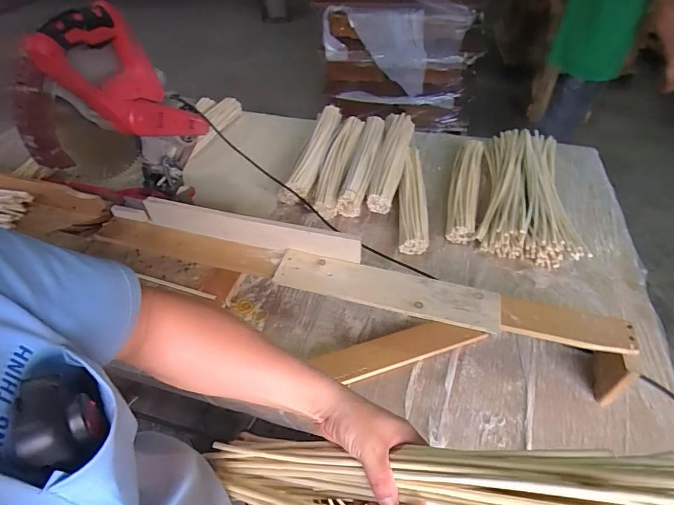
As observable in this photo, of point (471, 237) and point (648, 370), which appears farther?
point (471, 237)

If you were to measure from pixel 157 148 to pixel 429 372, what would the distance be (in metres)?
0.72

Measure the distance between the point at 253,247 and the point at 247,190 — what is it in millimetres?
435

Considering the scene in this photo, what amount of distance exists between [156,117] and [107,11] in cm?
19.0

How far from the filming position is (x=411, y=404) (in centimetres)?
64.2

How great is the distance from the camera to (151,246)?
74.4 centimetres

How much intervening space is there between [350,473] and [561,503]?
195mm

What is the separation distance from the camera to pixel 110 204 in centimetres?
80.2

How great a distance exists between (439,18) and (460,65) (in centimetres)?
29.2

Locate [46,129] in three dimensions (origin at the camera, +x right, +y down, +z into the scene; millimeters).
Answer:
(-448, -190, 602)

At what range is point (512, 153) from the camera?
1070 millimetres

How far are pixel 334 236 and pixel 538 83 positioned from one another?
228.0 centimetres

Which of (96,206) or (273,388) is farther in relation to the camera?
(96,206)

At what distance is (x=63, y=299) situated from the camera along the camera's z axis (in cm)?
28.3

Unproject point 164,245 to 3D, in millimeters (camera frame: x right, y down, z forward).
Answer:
(-327, -14, 740)

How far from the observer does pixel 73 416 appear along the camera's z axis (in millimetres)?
228

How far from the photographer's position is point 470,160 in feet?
3.33

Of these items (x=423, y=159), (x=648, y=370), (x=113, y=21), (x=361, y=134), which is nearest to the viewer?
(x=113, y=21)

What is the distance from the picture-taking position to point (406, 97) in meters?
2.32

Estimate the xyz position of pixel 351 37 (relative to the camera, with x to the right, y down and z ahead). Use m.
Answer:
(0.079, -1.161, 2.107)

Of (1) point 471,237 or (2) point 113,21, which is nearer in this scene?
(2) point 113,21

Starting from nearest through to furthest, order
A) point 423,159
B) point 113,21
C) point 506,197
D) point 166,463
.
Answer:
point 166,463
point 113,21
point 506,197
point 423,159

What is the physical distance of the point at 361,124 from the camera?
1.06 meters
